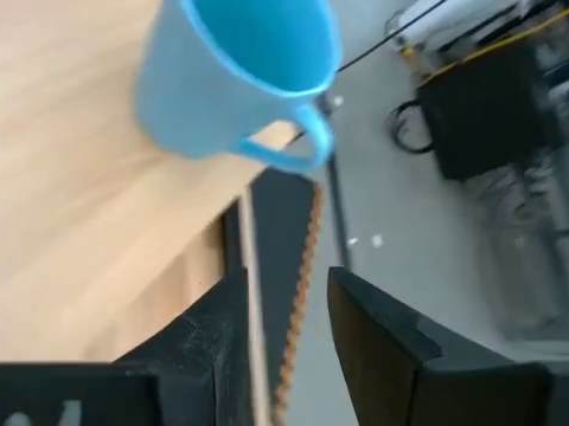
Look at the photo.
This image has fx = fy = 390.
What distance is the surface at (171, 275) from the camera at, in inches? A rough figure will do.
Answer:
14
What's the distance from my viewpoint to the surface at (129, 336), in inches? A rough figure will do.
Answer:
13
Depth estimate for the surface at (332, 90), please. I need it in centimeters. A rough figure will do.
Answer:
190
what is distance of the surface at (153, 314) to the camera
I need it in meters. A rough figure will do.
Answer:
0.34
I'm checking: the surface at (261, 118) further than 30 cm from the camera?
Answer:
No
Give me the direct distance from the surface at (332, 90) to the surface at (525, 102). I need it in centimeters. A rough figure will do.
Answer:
89
